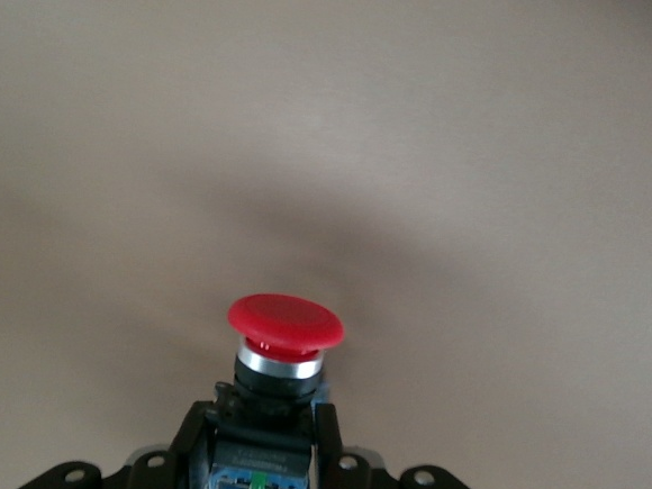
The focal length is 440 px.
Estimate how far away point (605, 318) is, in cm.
34.5
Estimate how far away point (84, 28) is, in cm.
33.7
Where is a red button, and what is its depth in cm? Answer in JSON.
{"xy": [286, 328], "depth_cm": 14.3}
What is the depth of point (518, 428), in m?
0.372
